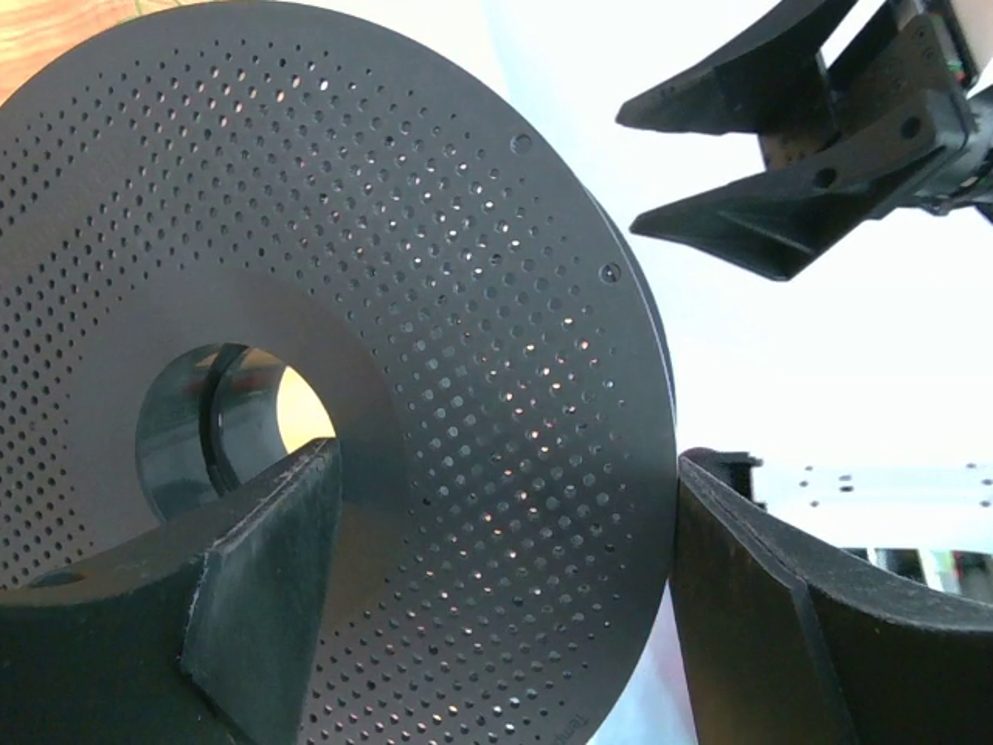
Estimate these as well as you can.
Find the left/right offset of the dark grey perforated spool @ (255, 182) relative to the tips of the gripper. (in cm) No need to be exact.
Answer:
Left: 5 cm
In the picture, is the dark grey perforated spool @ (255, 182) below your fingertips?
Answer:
No
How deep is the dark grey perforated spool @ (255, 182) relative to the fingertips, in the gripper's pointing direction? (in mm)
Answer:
34 mm
